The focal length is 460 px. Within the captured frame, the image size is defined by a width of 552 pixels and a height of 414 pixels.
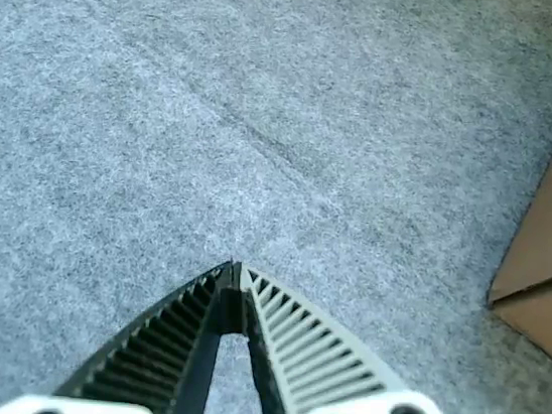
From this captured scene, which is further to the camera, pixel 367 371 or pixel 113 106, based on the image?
pixel 113 106

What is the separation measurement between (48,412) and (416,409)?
0.059 metres

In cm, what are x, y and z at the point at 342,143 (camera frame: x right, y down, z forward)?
(2.9, -2.7, 19.9)

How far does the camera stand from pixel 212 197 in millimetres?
172

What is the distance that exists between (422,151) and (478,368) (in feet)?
0.304

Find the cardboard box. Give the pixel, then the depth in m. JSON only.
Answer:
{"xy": [545, 278], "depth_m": 0.157}

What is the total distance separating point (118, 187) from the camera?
164 millimetres

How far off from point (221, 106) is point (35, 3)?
8.8 centimetres

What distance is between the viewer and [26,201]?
0.504 ft

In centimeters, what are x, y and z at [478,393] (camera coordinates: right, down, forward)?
(7.5, 6.9, 17.5)

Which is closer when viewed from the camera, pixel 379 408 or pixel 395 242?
pixel 379 408

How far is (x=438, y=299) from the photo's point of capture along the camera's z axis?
0.606 feet

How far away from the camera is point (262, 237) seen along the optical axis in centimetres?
17.2

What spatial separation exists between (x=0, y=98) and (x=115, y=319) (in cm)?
9.5

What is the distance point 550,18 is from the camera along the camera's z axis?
0.288 meters

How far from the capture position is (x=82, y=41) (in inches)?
7.26

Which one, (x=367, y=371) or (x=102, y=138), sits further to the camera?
(x=102, y=138)

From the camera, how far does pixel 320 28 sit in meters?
0.223
